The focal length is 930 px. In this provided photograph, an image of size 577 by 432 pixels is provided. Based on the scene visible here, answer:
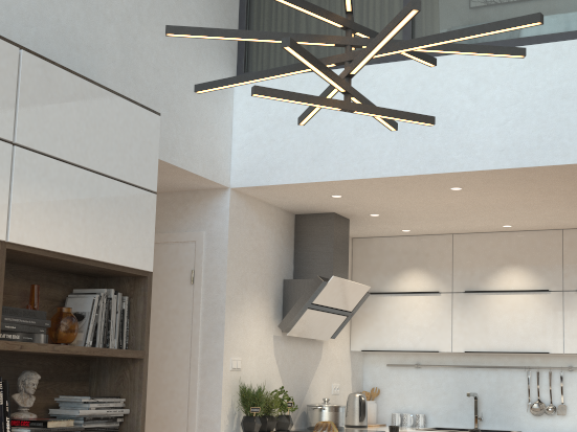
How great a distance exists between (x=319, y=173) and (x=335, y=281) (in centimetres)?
104

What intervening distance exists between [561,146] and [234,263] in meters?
2.14

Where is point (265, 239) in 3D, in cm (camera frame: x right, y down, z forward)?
(-16, 16, 633)

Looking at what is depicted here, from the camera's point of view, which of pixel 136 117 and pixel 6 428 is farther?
pixel 136 117

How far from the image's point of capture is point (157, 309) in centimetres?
601

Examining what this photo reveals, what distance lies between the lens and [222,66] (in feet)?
19.4

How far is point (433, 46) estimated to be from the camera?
264cm

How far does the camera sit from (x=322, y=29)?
5.89 meters

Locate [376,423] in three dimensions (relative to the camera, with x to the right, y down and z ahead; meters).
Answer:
(0.74, 1.74, 7.72)

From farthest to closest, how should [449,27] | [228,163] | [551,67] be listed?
[228,163] → [449,27] → [551,67]

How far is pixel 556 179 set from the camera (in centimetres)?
538

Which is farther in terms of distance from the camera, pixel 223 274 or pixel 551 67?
pixel 223 274

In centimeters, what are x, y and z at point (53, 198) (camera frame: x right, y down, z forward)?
(-97, -7, 387)

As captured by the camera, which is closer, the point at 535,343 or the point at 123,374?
the point at 123,374

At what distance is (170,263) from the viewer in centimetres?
603

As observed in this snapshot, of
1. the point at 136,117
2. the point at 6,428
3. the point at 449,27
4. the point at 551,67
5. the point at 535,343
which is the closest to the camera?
the point at 6,428

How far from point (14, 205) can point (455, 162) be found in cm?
262

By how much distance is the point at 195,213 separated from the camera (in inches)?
237

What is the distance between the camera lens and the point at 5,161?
363 centimetres

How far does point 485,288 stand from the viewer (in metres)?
7.20

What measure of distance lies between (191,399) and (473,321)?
252 centimetres

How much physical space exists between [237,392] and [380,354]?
2.24 meters

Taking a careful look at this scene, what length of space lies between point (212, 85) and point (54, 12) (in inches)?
67.9
